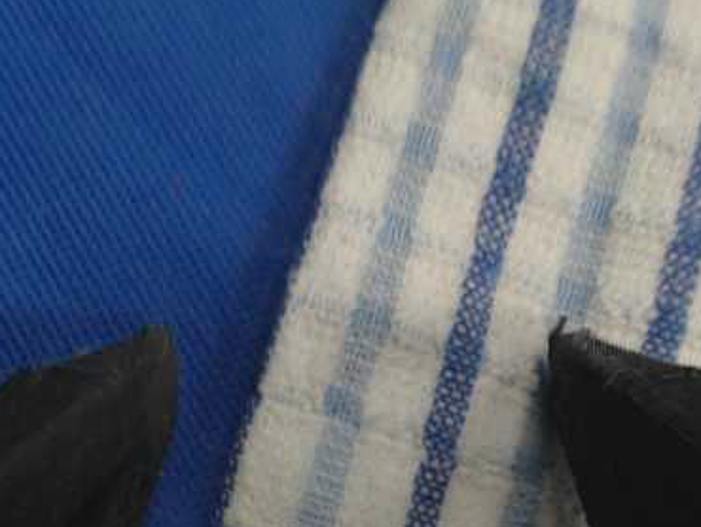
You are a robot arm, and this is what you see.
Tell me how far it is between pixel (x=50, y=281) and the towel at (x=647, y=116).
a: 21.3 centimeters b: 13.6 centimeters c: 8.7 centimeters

c

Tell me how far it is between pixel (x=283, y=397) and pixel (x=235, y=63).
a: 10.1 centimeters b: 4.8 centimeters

b

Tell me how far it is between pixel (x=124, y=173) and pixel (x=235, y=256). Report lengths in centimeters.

1.9 centimeters.

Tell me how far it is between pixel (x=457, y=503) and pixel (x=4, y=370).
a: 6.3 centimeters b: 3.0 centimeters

a

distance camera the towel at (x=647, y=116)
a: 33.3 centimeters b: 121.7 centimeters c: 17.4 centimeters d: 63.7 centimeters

c

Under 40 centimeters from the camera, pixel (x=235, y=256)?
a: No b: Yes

b

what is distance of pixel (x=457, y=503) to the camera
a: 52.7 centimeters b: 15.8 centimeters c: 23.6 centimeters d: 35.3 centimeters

b

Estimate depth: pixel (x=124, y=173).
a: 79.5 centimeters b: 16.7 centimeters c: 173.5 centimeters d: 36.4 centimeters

b

